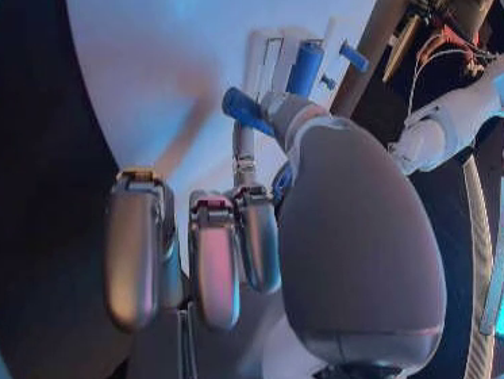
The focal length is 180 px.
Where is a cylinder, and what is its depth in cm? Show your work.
Pixel: (306, 68)
Edges: (294, 62), (318, 70)
Size in pixels = √((318 - 294)² + (70 - 62)²) = 25 px
True size ≈ 2.2 cm
Depth = focal length × true size / size in pixels = 180 × 2.2 / 25 = 15.8 cm
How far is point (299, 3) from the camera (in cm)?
13.2
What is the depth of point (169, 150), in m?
0.118
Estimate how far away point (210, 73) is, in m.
0.112
